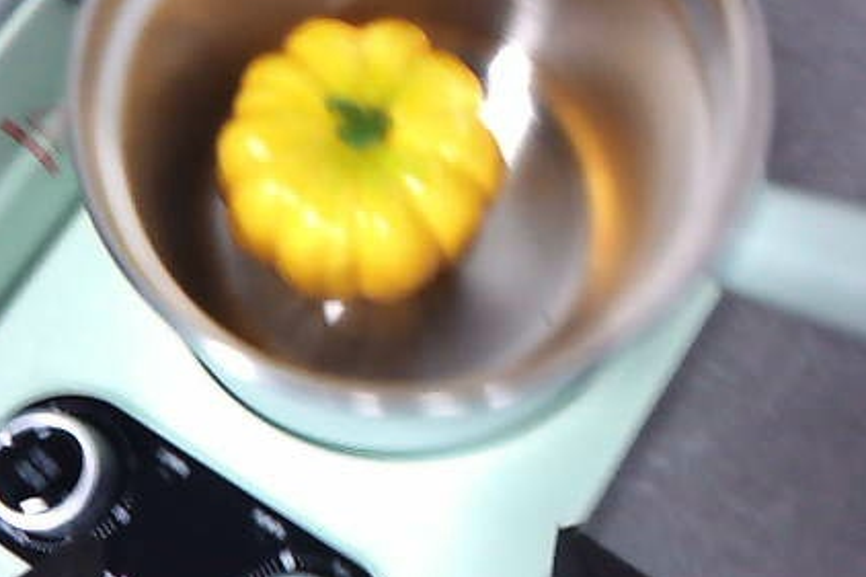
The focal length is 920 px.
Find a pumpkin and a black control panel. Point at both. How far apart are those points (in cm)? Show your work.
Pumpkin: pixel (360, 159), depth ≈ 24.1 cm
Black control panel: pixel (175, 569), depth ≈ 26.5 cm
Gap across the image ≈ 12.4 cm
Depth gap = 26.5 − 24.1 = 2.4 cm
Distance = √(gap across the image² + depth gap²) = √(12.4² + 2.4²) = 12.6 cm
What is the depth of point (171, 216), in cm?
24.5
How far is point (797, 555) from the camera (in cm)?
31.1
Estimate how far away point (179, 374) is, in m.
0.281
